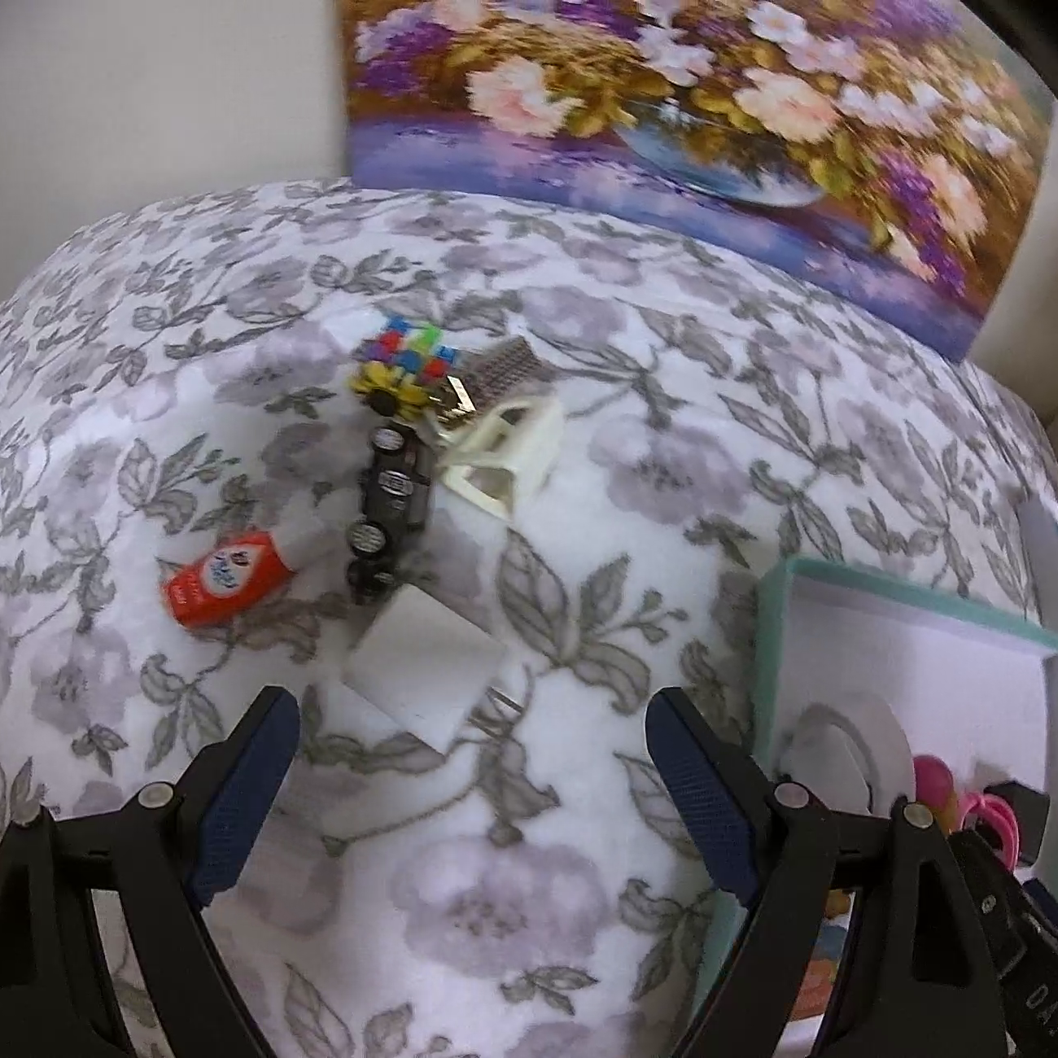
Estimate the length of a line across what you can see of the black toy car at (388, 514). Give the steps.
Actual size ≈ 2.4 cm
Endpoints: (361, 508), (425, 523)
Size in pixels = √((425 − 361)² + (523 − 508)²) = 66 px
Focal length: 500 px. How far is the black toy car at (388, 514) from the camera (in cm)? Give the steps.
Depth = focal length × actual size / size in pixels = 500 × 2.4 / 66 = 18.2 cm
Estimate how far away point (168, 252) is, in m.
0.33
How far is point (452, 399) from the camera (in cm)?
17.9
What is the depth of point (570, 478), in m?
0.21
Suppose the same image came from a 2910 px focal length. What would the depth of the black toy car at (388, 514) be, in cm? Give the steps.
Depth = focal length × actual size / size in pixels = 2910 × 2.4 / 66 = 105.8 cm
